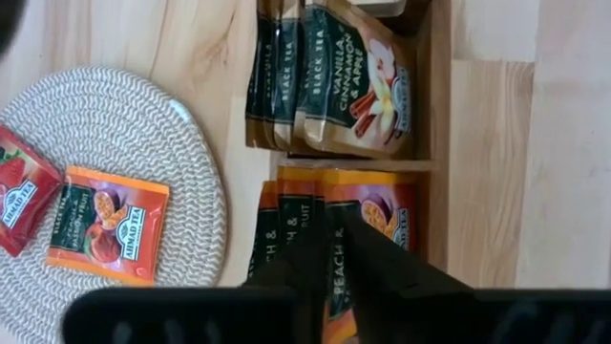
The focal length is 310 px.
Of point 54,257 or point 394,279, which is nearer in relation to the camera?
point 394,279

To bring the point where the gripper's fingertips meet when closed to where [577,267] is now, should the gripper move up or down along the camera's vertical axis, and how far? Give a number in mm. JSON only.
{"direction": "down", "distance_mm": 30}

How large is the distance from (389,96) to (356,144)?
3.0 cm

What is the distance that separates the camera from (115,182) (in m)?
0.20

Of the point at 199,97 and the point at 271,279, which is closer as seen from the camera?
the point at 271,279

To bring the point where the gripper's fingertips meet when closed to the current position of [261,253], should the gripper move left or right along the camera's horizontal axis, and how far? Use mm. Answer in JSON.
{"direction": "left", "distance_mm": 29}

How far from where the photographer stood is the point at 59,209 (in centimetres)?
20.3

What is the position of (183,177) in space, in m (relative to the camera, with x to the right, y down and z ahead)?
(-0.077, 0.001, 0.192)

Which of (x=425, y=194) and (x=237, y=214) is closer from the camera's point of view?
(x=425, y=194)

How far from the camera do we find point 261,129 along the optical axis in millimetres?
122

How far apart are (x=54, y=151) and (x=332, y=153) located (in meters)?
0.20

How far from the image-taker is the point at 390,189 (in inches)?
5.38

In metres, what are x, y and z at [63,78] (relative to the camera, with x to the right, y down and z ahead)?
(-0.167, -0.066, 0.210)

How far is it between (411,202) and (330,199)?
1.73 inches

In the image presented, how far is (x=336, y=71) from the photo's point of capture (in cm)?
12.0

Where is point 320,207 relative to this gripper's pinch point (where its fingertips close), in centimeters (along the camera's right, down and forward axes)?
(-0.5, -0.6, 1.3)

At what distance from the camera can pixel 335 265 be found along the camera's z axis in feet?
0.34

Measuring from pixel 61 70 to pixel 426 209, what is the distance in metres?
0.26

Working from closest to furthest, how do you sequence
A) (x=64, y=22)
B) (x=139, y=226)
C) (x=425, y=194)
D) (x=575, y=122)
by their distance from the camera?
(x=425, y=194) → (x=575, y=122) → (x=139, y=226) → (x=64, y=22)

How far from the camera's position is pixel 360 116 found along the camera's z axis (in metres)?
0.13

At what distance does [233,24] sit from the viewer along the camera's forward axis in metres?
0.20

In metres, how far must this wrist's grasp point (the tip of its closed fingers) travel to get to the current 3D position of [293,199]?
0.02

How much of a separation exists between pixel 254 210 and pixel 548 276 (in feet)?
0.55

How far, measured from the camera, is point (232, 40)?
0.20 metres

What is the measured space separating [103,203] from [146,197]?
3.1 cm

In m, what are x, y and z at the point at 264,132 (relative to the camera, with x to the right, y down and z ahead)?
(-0.017, -0.017, 0.122)

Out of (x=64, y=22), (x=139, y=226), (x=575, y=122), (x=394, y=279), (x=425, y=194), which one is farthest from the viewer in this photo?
(x=64, y=22)
